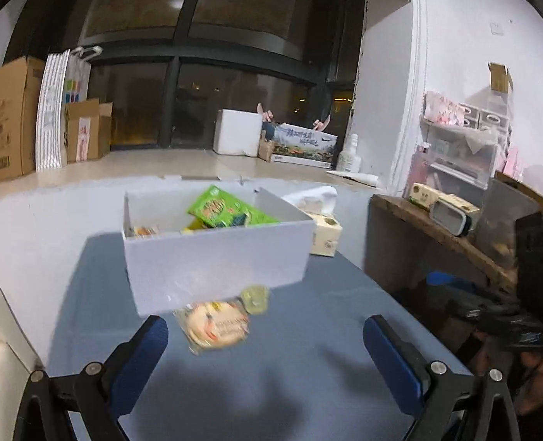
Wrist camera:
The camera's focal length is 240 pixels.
### Quick one: the point at (380, 107) nearer the lens than the point at (291, 55)? Reply YES or NO.
YES.

### Check whether the distance from the camera to the point at (406, 296) is below 270cm. Reply YES or NO.
YES.

### What's the range from the camera to the point at (366, 227)? Use a full sentence.
The scene depth at the point at (366, 227) is 82.8cm.

### how far away is the point at (268, 317) from the camera in this shot
Use a full sentence.
From the viewpoint of this photo, the point at (268, 317) is 32.2cm away.

### What distance is the point at (268, 218) from the camera at? Use a full sentence.
The estimated depth of the point at (268, 218) from the camera is 40.7cm.

### Distance from camera to the point at (276, 143): does it exceed 200cm? Reply YES or NO.
NO.

### How far off is the point at (366, 227) from the point at (276, 143)? Use a full sentence.
The Euclidean distance from the point at (276, 143) to the point at (366, 227) measures 45.8cm.

### Please compute the straight-line distance between the point at (268, 218) and the point at (406, 296). Use a full sentence.
The estimated distance from the point at (406, 296) to the point at (268, 218) is 119.4cm.

